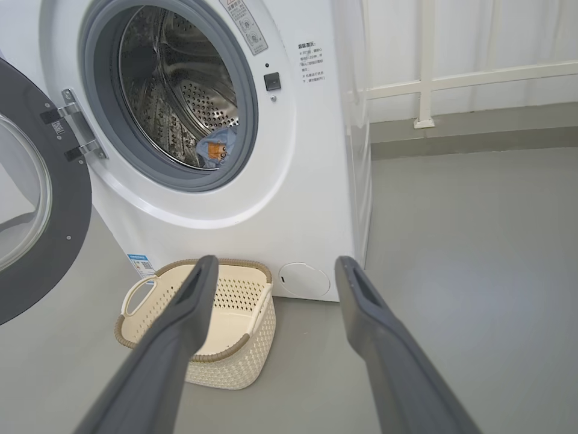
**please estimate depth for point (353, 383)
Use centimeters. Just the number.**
45.8

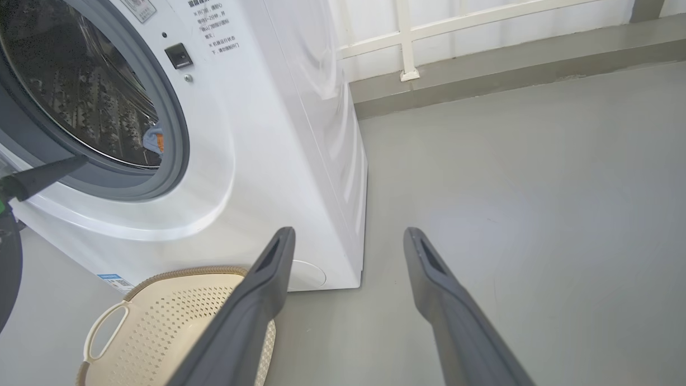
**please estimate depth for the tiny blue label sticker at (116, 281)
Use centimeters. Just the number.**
55.6

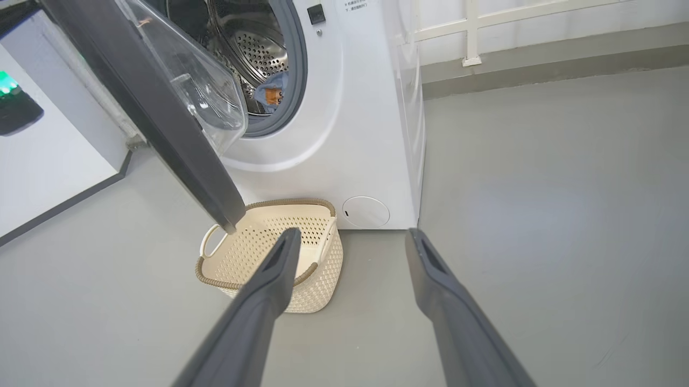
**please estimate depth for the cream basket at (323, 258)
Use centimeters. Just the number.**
42.3

